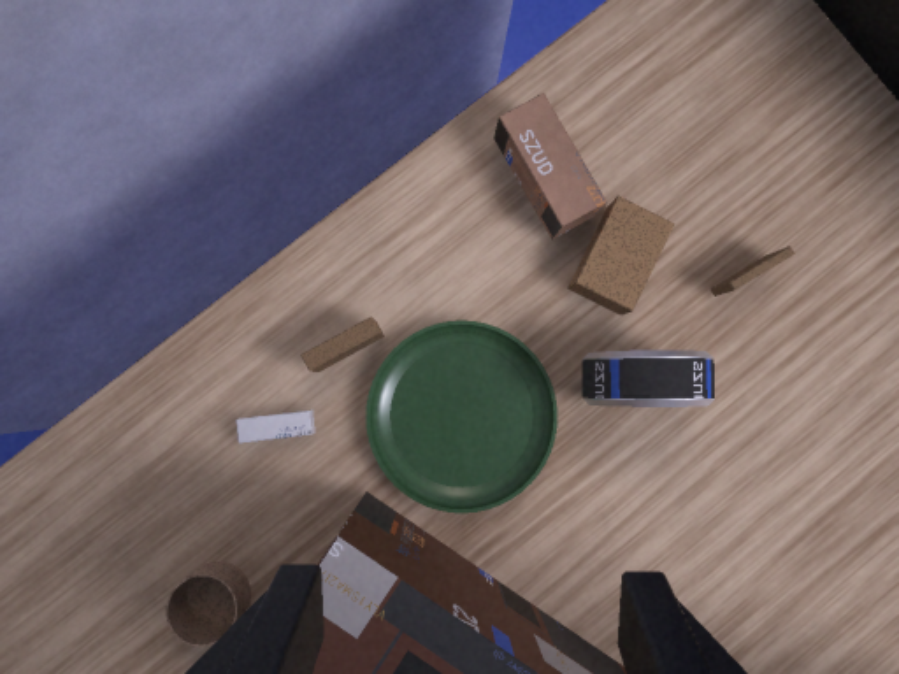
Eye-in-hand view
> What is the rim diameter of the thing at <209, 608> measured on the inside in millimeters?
44
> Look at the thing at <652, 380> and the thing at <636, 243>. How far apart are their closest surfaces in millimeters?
29
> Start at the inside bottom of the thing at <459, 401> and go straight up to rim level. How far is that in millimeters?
11
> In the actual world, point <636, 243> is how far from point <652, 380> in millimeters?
108
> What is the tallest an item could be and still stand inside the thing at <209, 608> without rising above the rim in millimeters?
34
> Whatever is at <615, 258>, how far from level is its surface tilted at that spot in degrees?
0
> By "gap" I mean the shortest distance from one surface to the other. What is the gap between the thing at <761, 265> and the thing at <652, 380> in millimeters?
50
